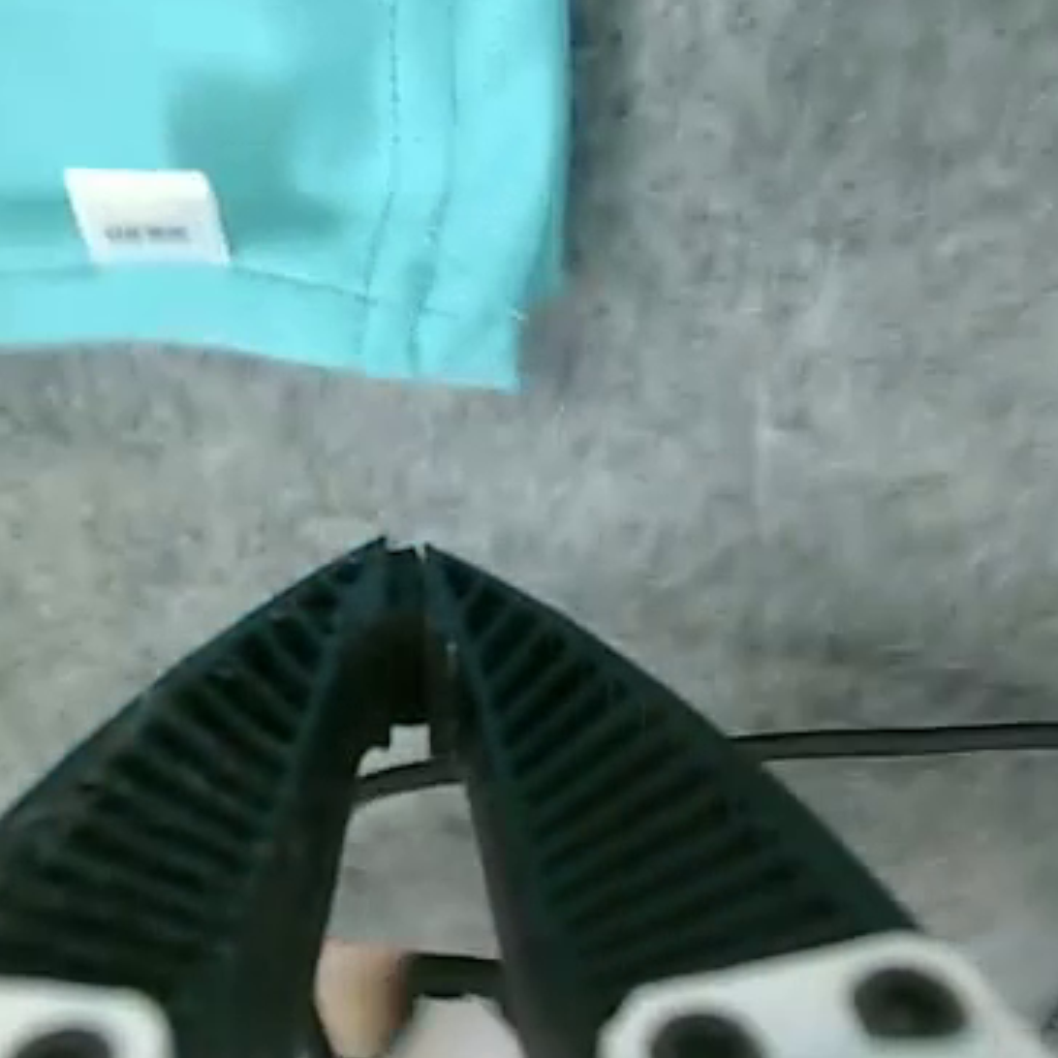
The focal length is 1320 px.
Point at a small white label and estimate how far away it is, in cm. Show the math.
Location: (143, 216)
Edge pixels: (77, 218), (220, 214)
Span in the image = sqrt((220 - 77)**2 + (218 - 214)**2) = 143 px
True span ~ 1.7 cm
Distance from the camera = focal length * true span / span in the image = 1320 * 1.7 / 143 = 15.7 cm
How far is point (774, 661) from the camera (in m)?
0.187
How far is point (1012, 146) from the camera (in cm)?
15.6
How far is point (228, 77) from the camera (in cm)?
14.8
